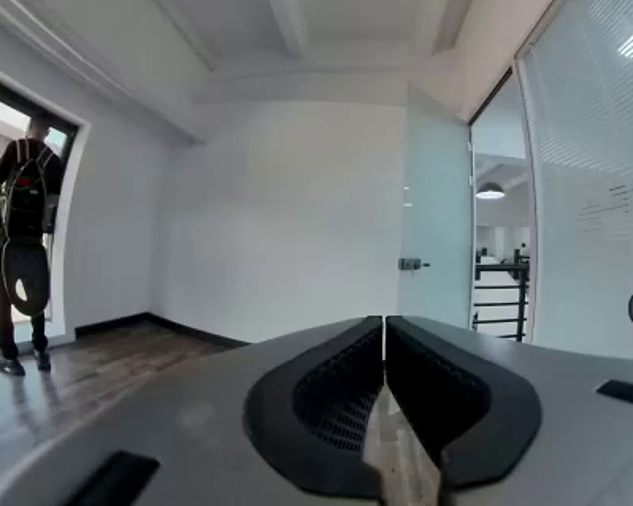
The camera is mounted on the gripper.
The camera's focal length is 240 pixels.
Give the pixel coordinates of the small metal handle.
(411, 264)
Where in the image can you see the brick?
not in frame
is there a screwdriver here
nope
